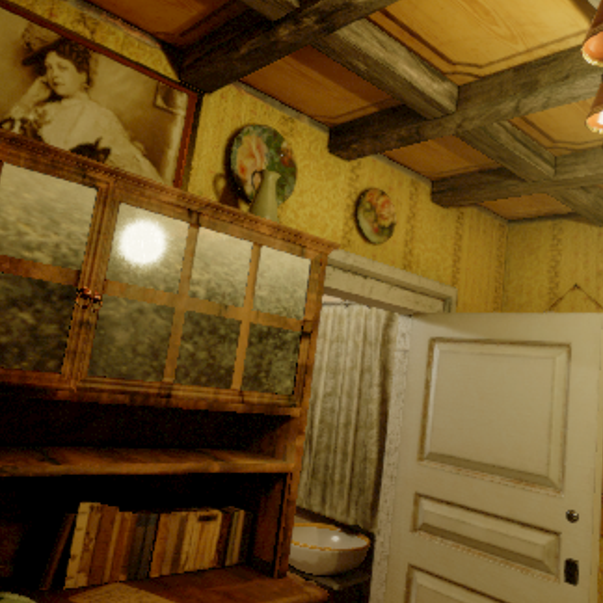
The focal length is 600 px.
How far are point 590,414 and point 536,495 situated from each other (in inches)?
18.2

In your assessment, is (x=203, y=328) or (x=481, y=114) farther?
(x=481, y=114)

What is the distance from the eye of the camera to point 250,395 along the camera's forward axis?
2098 mm

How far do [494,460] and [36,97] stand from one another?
2.53m

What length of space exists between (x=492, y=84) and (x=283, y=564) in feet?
6.47

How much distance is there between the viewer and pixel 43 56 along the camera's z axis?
6.91 feet

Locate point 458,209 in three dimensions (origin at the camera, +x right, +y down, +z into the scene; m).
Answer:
(1.01, -0.59, 3.70)

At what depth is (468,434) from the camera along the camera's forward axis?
306 cm

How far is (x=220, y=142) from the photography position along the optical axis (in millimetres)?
2575

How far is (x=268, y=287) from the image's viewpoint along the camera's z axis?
7.10 ft

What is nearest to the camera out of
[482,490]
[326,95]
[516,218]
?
[326,95]

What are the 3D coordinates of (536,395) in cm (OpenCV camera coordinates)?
(114, 45, 281)

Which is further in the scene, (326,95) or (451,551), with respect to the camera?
(451,551)

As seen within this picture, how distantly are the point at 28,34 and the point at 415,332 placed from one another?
7.80ft

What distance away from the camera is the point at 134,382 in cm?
183

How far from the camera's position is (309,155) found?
2902mm

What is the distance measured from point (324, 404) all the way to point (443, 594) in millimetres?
2105

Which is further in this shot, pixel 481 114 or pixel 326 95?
pixel 326 95

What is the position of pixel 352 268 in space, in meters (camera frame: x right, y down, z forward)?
(0.27, -0.17, 3.01)

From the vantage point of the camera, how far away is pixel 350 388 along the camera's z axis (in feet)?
15.9

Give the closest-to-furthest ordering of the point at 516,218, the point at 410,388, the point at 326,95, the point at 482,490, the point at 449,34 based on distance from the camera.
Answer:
the point at 449,34
the point at 326,95
the point at 482,490
the point at 410,388
the point at 516,218

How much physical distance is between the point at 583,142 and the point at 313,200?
132 centimetres

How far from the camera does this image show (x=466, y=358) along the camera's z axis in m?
3.15
